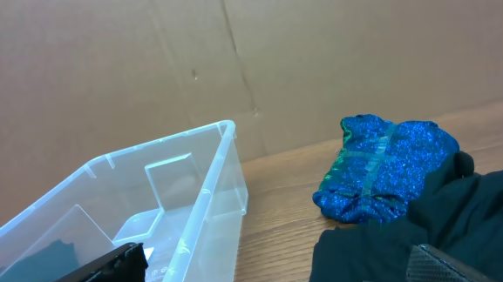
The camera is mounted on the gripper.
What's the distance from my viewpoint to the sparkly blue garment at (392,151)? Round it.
0.41 m
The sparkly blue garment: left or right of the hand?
right
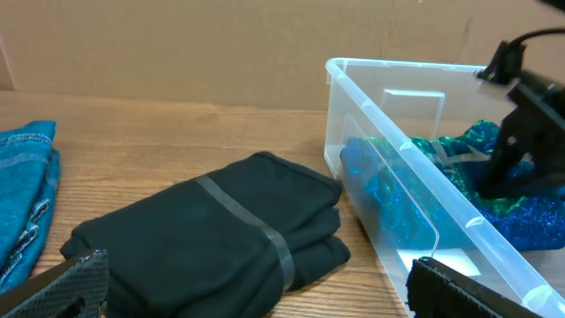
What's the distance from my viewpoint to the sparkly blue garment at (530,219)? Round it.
0.30 m
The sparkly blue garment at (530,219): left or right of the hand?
right
